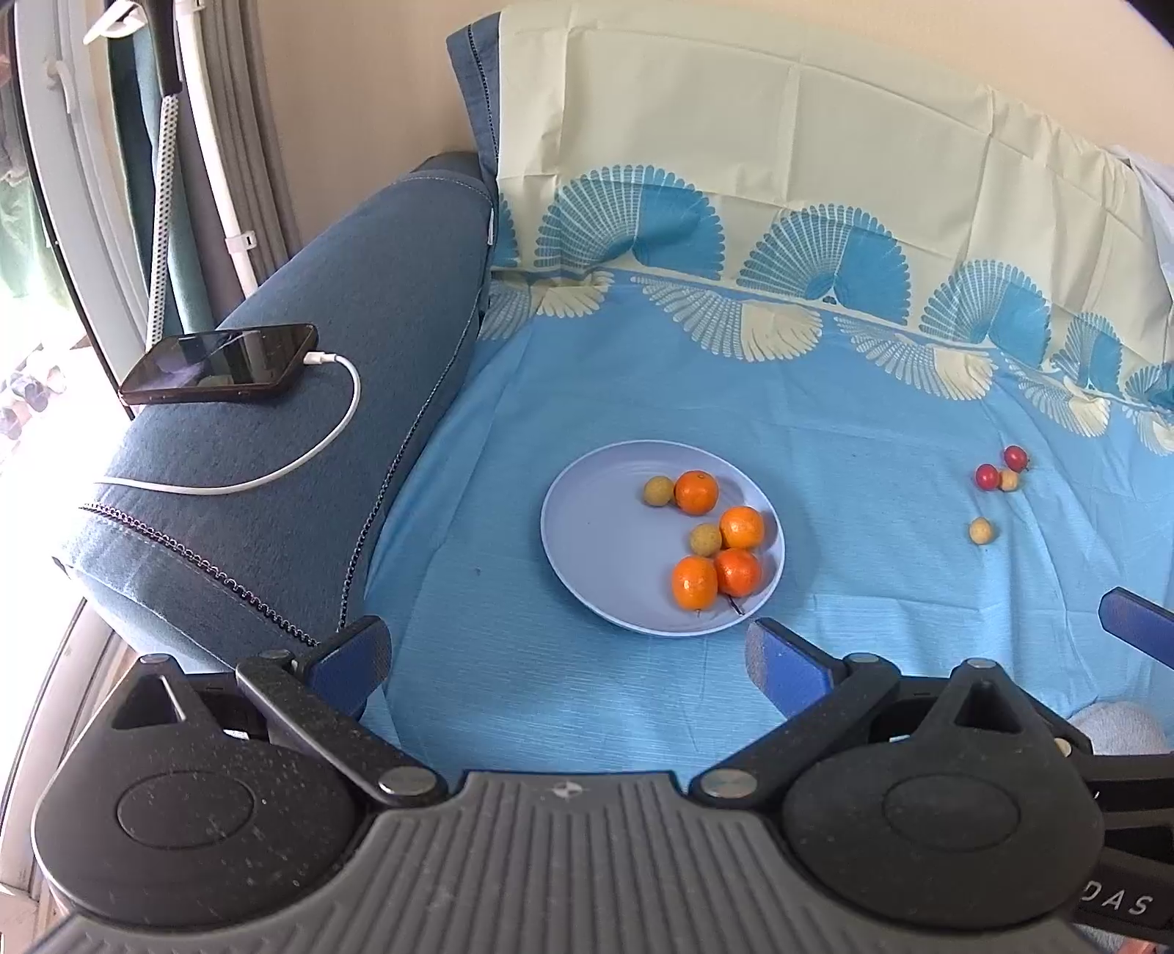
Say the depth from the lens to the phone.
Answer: Roughly 312 millimeters from the viewpoint.
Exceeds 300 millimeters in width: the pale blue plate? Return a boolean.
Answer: False
